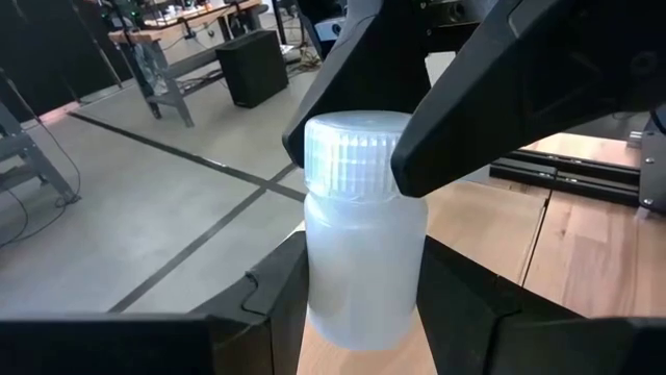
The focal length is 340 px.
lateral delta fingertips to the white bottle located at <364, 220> left 0.003 m
